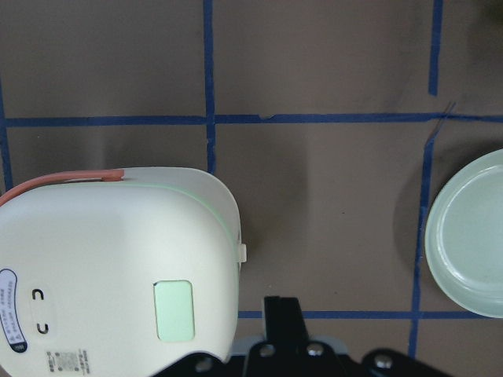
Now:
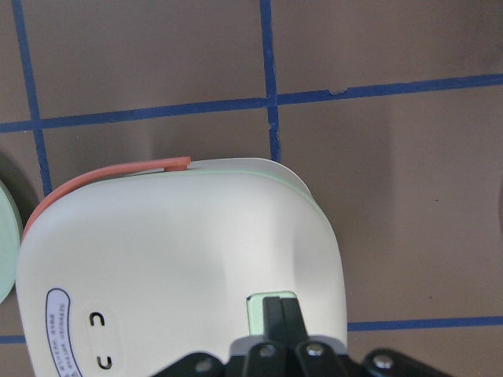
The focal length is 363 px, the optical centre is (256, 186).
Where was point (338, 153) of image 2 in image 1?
[264, 168]
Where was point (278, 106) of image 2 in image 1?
[215, 124]
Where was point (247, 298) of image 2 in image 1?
[154, 284]
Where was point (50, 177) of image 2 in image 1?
[11, 170]
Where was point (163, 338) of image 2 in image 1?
[88, 311]
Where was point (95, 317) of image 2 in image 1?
[36, 293]
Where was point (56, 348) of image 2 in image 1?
[4, 315]
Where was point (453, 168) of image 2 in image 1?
[356, 187]
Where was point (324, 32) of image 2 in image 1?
[257, 66]
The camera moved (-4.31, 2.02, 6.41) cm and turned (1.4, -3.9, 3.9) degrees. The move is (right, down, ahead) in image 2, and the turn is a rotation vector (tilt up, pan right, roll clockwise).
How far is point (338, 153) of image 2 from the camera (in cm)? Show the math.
Same point in image 1: (264, 168)
Lens distortion: small
With the camera's turn undone = (264, 168) rotated by (-1.4, 3.9, -3.9) degrees = (288, 175)
Parallax in x = 288 - 338 = -50 px
Pixels from centre = 288 - 256 = 32 px
Depth = (focal length * move right - pixels from centre * move ahead) / parallax = (363 * (-4.31) - 32 * 6.41) / (-50) = (-1564.53 - 205.12) / (-50) = -1769.65 / (-50) = 35.4 cm
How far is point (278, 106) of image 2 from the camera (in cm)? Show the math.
Same point in image 1: (215, 124)
Lens distortion: small
With the camera's turn undone = (215, 124) rotated by (-1.4, 3.9, -3.9) degrees = (236, 135)
Parallax in x = 236 - 278 = -42 px
Pixels from centre = 236 - 256 = -20 px
Depth = (focal length * move right - pixels from centre * move ahead) / parallax = (363 * (-4.31) - (-20) * 6.41) / (-42) = (-1564.53 - (-128.2)) / (-42) = -1436.33 / (-42) = 34.2 cm
